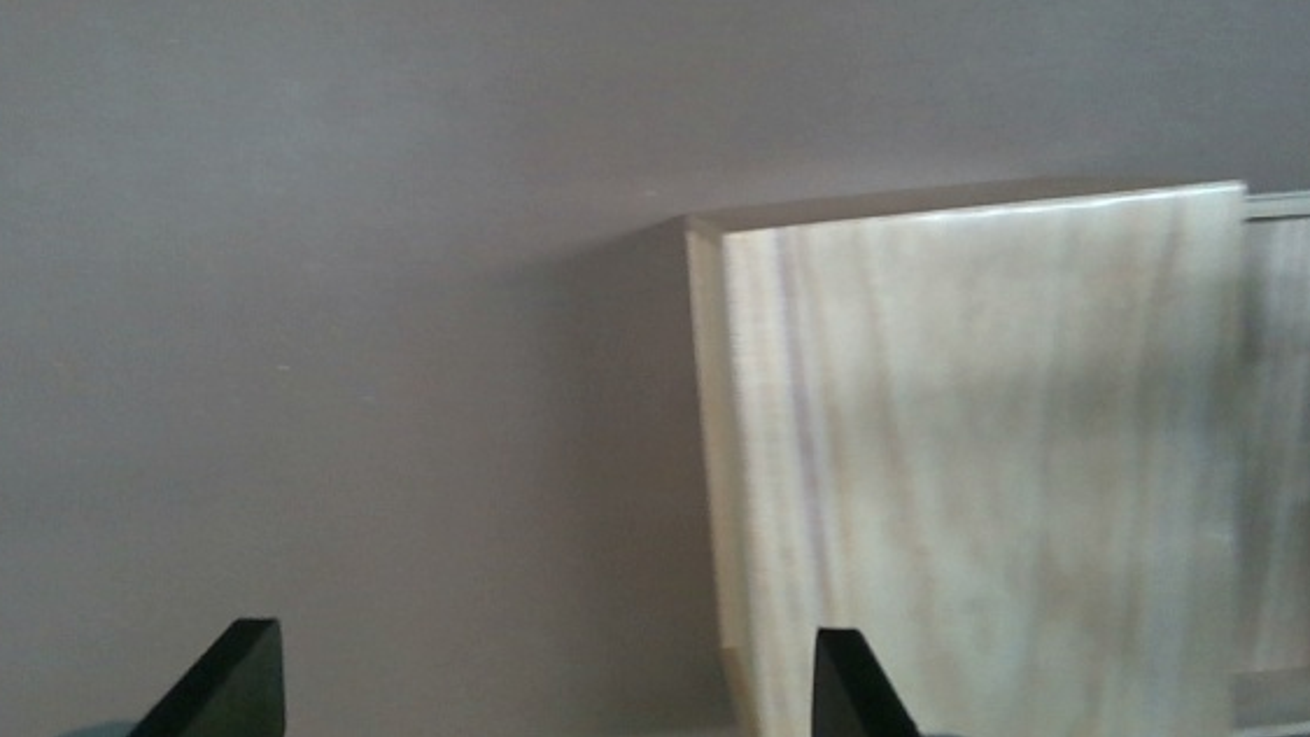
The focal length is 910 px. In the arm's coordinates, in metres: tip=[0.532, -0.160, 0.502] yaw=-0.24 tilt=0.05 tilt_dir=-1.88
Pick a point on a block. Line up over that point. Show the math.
Block: pixel (968, 388)
Going straight down, the gripper lands at: (595, 328)
Error right in the picture ~ 0.193 m
Error up in the picture ~ -0.006 m
Picture right, in the arm's axes = (cos(yaw), sin(yaw)) = (cos(-0.24), sin(-0.24)) = (0.971, -0.238)
Picture up, in the arm's axes = (-sin(yaw), cos(yaw)) = (0.238, 0.971)
Move = error right * picture right + error up * picture up = 0.193 * (0.971, -0.238) + (-0.006) * (0.238, 0.971) = (0.186, -0.052) m
New position = tip + move = (0.532, -0.160) + (0.186, -0.052) = (0.718, -0.212) m
Length of the move = sqrt(0.186**2 + (-0.052)**2) = 0.193 m
Already lined up (within 0.02 m)? 0.193 >= 0.02, so no
